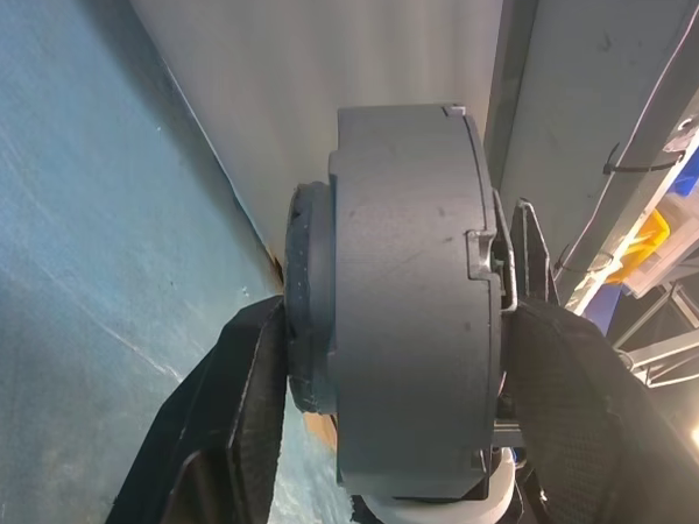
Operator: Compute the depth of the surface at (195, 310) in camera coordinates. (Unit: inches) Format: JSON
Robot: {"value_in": 15.1}
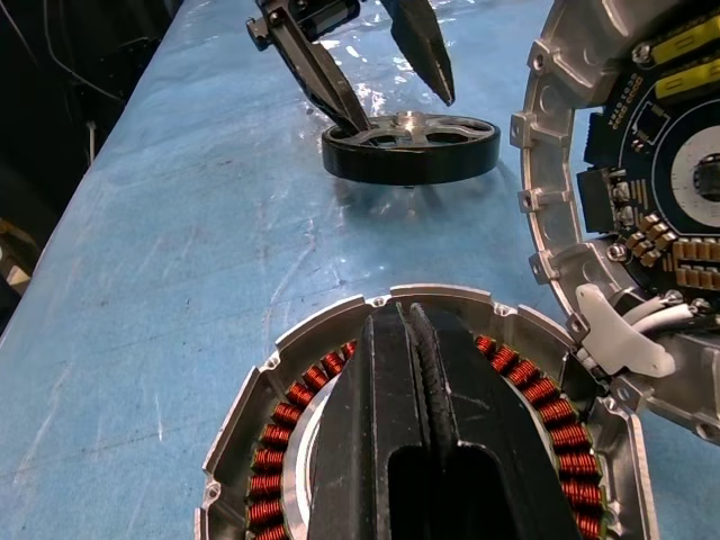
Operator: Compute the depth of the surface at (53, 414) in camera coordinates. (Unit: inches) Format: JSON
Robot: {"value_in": 6.9}
